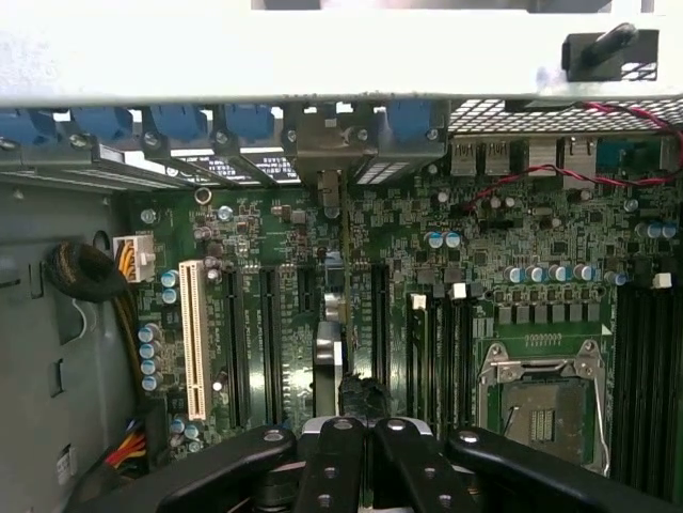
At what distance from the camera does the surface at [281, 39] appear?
3.2 inches
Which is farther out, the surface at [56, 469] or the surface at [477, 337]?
The surface at [477, 337]
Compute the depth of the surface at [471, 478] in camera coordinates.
3.7 inches
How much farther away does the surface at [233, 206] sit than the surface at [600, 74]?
5.8 inches
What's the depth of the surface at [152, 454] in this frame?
8.6 inches
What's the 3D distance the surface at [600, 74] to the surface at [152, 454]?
9.7 inches
